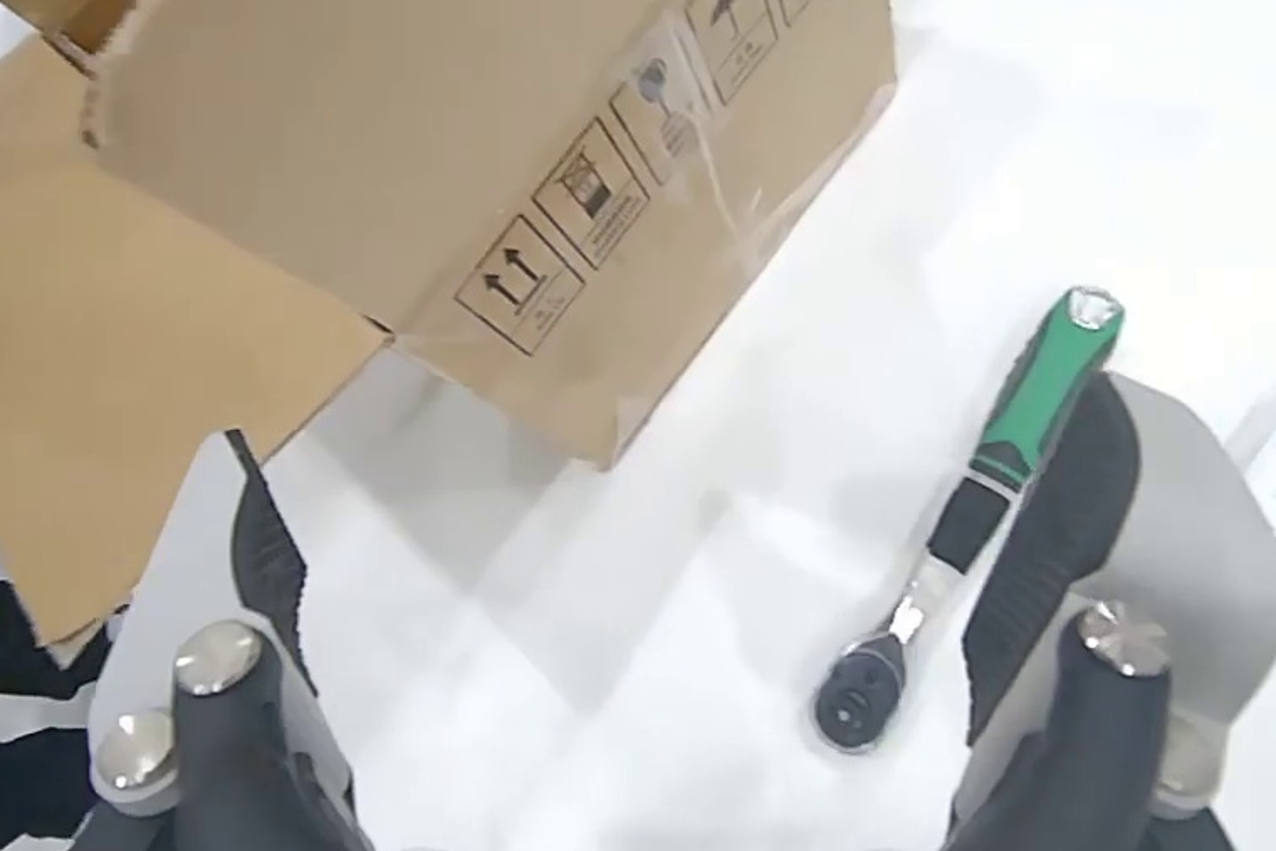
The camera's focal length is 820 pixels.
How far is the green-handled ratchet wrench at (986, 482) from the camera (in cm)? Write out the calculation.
Physical span ≈ 19.7 cm
Edge pixels: (831, 742), (1102, 290)
Span in pixels = √((1102 - 831)² + (742 - 290)²) = 527 px
Distance = focal length · physical span / span in pixels = 820 · 19.7 / 527 = 30.7 cm
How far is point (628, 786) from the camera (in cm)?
32.3
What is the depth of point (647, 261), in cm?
30.8
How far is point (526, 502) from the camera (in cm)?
38.2
